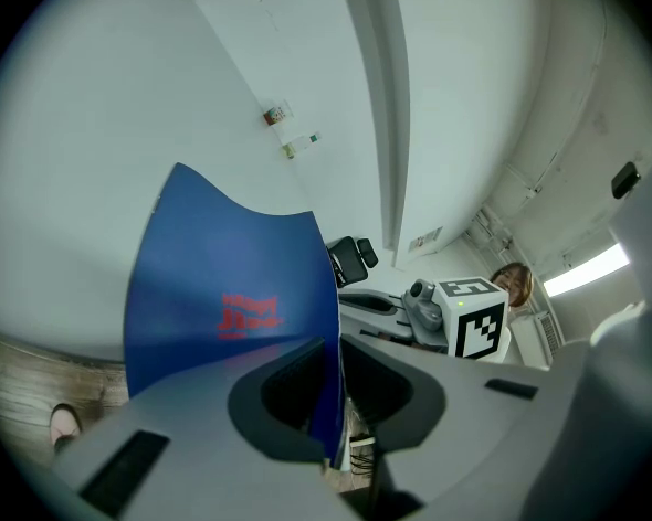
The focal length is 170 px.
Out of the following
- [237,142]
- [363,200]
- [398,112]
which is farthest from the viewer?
[363,200]

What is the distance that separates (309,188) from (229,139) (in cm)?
94.4

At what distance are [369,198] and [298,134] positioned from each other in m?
0.813

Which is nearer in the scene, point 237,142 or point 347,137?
point 237,142

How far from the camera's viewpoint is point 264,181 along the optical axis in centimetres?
31.3

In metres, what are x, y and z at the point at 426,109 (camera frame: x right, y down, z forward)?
(0.549, -0.836, 0.641)

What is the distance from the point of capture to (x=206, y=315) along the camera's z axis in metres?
0.104

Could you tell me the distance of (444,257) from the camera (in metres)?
2.671

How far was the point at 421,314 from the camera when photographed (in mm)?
142

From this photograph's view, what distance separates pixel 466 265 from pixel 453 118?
2700 mm

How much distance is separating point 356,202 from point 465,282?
52.44 inches

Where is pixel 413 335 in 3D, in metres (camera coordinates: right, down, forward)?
(0.076, 0.066, 0.130)

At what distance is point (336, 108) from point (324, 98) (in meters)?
0.087

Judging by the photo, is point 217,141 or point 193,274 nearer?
point 193,274

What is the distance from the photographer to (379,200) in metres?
1.421

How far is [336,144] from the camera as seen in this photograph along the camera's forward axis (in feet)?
2.860

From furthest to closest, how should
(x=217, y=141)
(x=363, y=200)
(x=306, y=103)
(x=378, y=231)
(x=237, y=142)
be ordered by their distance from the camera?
(x=378, y=231), (x=363, y=200), (x=306, y=103), (x=237, y=142), (x=217, y=141)

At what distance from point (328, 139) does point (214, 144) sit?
0.868m

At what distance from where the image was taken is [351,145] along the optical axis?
0.900 metres

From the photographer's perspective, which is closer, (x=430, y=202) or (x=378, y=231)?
(x=430, y=202)

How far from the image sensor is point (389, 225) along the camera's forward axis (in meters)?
1.832

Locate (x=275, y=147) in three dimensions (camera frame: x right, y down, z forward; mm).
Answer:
(-193, -425, 546)

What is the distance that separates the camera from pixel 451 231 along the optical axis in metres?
2.269
